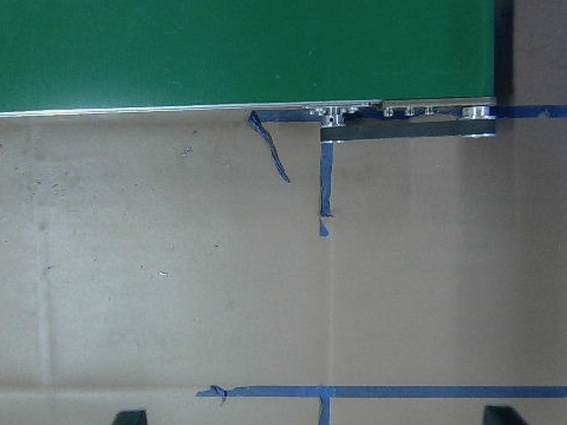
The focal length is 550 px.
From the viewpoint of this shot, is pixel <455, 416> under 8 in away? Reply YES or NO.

NO

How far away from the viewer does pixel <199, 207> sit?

18.4 in

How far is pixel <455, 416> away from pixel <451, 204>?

7.3 in

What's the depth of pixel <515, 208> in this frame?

18.3 in

